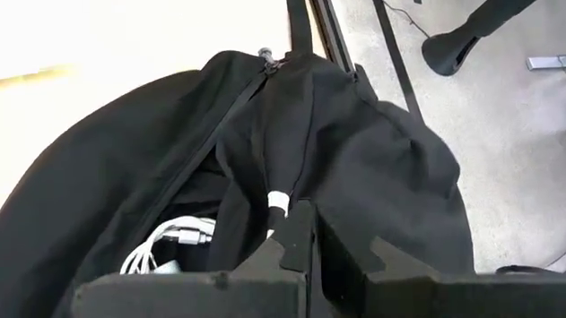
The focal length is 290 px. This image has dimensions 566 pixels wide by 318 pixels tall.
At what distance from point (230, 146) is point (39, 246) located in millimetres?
153

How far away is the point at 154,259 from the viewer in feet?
0.76

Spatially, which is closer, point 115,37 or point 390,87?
point 115,37

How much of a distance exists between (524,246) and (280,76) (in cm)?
189.9

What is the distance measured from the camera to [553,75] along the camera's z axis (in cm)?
196.7

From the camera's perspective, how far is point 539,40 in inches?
80.16

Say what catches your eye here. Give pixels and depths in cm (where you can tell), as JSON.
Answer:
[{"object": "backpack", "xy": [373, 168], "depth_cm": 20.4}, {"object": "white cable", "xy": [187, 238]}]

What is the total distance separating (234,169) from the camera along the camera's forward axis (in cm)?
18.5

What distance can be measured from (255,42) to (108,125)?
191 millimetres

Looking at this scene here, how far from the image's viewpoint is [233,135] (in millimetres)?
202

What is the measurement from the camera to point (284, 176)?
16.2cm

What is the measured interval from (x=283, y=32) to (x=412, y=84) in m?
1.48

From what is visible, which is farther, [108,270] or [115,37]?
[115,37]

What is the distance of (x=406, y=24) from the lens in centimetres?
174.1

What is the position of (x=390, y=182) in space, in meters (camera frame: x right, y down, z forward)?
(0.076, 0.017, 0.206)

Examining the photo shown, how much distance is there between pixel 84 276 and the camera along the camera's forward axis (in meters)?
0.20

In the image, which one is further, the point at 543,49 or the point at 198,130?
the point at 543,49

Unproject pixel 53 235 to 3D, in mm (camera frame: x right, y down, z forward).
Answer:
(-164, 54, 207)
